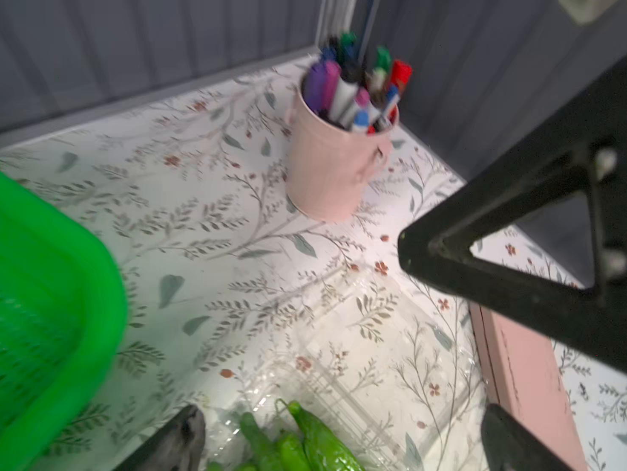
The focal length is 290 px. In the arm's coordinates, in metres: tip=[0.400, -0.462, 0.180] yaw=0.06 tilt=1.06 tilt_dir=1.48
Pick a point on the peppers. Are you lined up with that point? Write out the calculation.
Peppers: at (285, 460)
Spot straight below the gripper: (291, 435)
Offset right in the image ≈ -0.003 m
Offset up in the image ≈ -0.014 m
Image right, in the arm's axes = (cos(yaw), sin(yaw)) = (cos(0.06), sin(0.06)) = (0.998, 0.060)
Image up, in the arm's axes = (-sin(yaw), cos(yaw)) = (-0.060, 0.998)
Move = offset right * image right + offset up * image up = -0.003 * (0.998, 0.060) + (-0.014) * (-0.060, 0.998) = (-0.002, -0.014) m
New position = tip + move = (0.400, -0.462) + (-0.002, -0.014) = (0.398, -0.476) m
Length of the move = sqrt((-0.002)^2 + (-0.014)^2) = 0.014 m
Lined up (within 0.02 m)? 0.014 < 0.02, so yes
